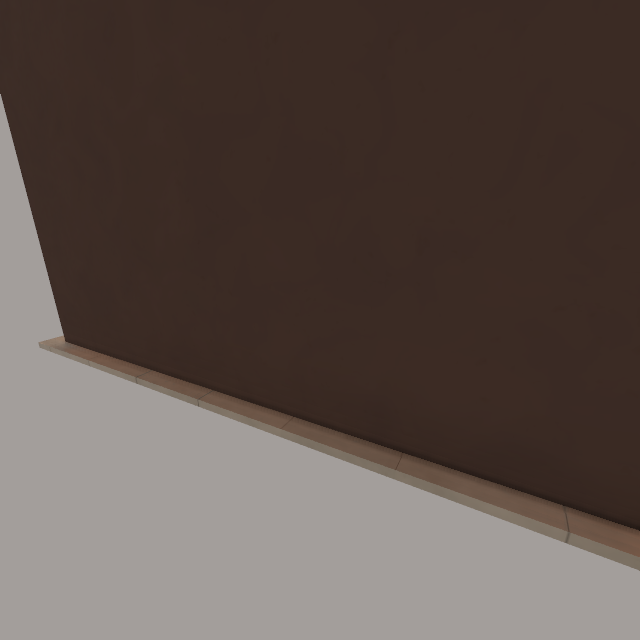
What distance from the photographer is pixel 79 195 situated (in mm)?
2202

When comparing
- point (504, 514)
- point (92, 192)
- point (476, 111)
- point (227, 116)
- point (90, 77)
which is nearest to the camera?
point (476, 111)

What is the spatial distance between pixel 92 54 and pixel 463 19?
6.291 ft

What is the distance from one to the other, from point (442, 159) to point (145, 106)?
1.541 m

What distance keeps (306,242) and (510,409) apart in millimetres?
1044

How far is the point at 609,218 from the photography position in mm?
949

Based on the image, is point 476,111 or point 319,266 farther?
point 319,266

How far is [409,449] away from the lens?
4.867 ft

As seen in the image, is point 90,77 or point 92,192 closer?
point 90,77

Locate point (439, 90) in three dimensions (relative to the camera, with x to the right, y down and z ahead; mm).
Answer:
(385, -739, 1065)

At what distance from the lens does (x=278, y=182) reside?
144.2 centimetres

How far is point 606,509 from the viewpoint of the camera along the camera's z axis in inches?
45.56

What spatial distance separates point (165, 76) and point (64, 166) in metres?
1.143

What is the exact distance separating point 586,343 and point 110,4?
2.560 meters

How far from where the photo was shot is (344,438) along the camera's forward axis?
1.607 m

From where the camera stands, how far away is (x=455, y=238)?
3.803 ft

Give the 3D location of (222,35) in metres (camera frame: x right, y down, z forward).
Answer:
(-0.408, -1.191, 1.384)

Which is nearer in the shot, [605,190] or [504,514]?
[605,190]

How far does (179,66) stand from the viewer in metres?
1.532

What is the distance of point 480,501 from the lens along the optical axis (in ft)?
4.108

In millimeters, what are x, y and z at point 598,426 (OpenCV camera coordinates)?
(928, 355, 1101)

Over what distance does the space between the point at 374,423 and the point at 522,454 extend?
1.929 feet

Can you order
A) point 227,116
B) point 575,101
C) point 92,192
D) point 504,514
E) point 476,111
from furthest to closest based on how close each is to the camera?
point 92,192 > point 227,116 > point 504,514 > point 476,111 > point 575,101
